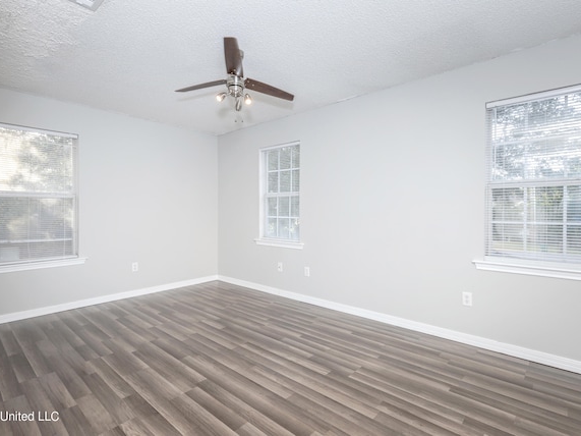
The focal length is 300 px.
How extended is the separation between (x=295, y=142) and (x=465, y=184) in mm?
2346

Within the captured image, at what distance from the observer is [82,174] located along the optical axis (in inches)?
160

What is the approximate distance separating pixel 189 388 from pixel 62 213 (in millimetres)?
3121

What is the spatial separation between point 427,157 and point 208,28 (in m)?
2.35

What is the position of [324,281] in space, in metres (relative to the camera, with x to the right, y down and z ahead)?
(0.45, 0.85, 4.03)

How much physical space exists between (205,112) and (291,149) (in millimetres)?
1325

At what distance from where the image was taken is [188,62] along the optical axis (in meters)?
2.83

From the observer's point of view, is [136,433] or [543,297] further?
[543,297]

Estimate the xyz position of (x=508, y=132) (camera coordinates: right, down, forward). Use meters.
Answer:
(1.98, -0.77, 2.69)

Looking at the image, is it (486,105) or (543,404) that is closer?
(543,404)

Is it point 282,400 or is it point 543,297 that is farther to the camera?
point 543,297

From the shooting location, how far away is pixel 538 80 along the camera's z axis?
2497 mm

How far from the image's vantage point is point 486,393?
207cm

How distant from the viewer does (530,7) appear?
203 centimetres

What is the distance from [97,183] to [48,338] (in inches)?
80.0

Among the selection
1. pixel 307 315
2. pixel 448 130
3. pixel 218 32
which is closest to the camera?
pixel 218 32

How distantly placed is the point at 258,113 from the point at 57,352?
3.54 metres

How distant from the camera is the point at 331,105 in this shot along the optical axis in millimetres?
3932

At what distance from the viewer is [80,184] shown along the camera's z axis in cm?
403

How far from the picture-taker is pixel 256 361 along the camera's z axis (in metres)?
2.57

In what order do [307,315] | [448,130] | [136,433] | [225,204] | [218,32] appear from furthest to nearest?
[225,204] > [307,315] > [448,130] > [218,32] > [136,433]

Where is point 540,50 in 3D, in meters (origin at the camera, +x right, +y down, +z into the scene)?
(2.10, -1.40, 2.48)

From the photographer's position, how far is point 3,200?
139 inches
